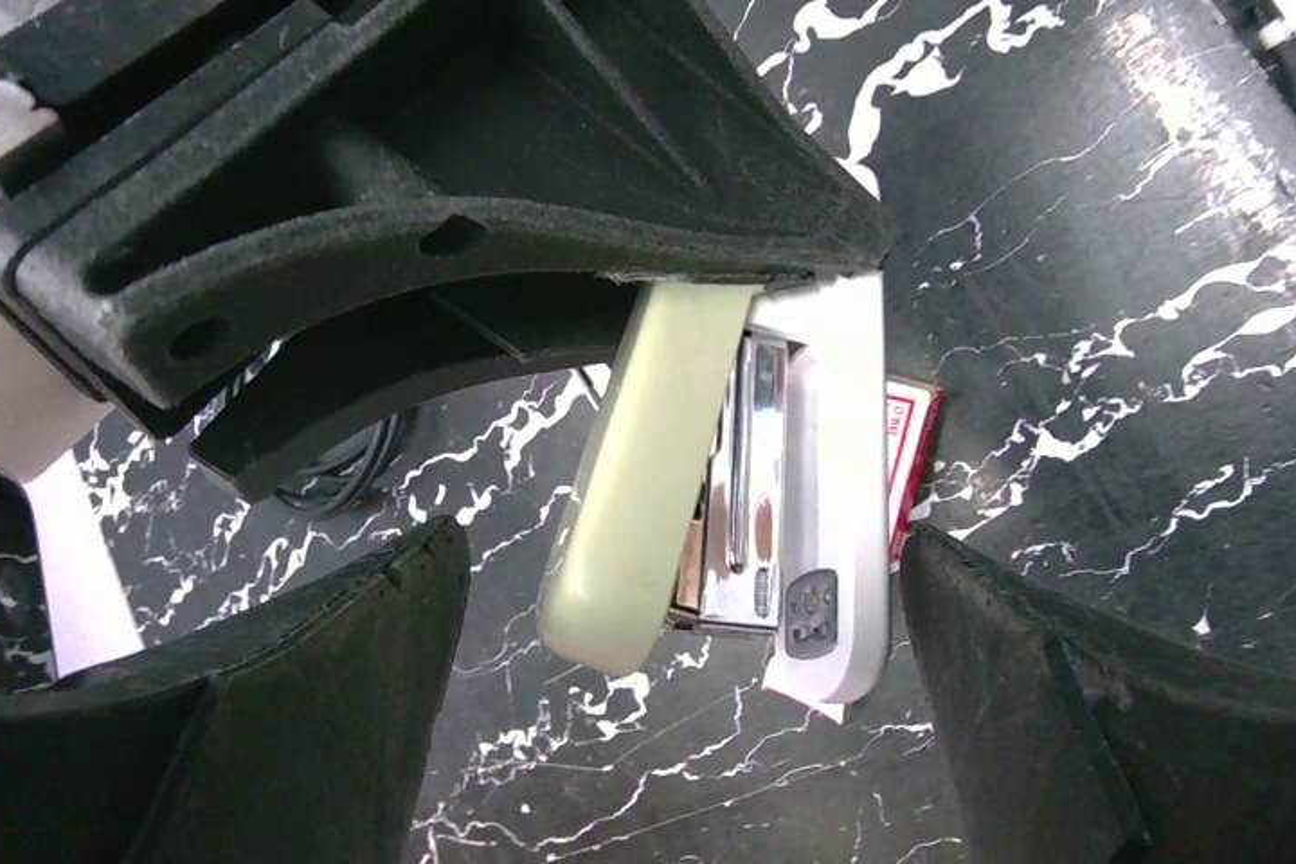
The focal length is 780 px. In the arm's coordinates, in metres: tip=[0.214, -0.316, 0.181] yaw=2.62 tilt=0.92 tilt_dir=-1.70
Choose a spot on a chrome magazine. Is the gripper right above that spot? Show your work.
Chrome magazine: pixel (760, 486)
Going straight down, the gripper lands at: (682, 532)
Gap right in the image ≈ 0.020 m
Gap up in the image ≈ 0.010 m
Image right, in the arm's axes = (cos(yaw), sin(yaw)) = (cos(2.62), sin(2.62)) = (-0.867, 0.498)
Image up, in the arm's axes = (-sin(yaw), cos(yaw)) = (-0.498, -0.867)
Move = gap right × image right + gap up × image up = 0.020 × (-0.867, 0.498) + 0.010 × (-0.498, -0.867) = (-0.022, 0.001) m
New position = tip + move = (0.214, -0.316) + (-0.022, 0.001) = (0.192, -0.315) m
Distance to move = √((-0.022)² + 0.001²) = 0.022 m
Lined up (within 0.02 m)? 0.022 ≥ 0.02, so no
